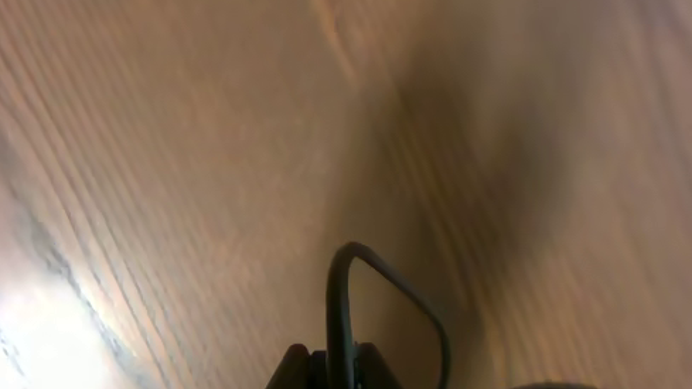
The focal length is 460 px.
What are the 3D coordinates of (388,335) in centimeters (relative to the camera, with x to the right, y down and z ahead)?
(2.6, 8.8, 28.5)

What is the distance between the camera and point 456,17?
316mm

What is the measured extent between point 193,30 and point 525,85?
8.84 inches

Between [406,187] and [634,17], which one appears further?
[634,17]

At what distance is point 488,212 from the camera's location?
0.31 metres

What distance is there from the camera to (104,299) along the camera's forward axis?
0.787 feet

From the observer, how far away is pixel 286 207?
0.894 ft

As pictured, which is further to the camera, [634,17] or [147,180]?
[634,17]

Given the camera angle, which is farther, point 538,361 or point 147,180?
point 538,361

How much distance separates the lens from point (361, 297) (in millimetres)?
282

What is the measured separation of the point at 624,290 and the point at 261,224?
0.885 ft

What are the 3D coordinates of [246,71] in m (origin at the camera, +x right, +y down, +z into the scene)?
(-0.059, -0.073, 0.272)

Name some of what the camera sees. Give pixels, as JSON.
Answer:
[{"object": "black cable", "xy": [331, 303]}]

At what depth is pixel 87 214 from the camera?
0.790 feet

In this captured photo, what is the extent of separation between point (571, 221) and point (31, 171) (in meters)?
0.34

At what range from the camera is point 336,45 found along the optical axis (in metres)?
0.29

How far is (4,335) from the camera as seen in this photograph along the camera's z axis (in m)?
0.23

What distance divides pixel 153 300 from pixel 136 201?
5.5 centimetres
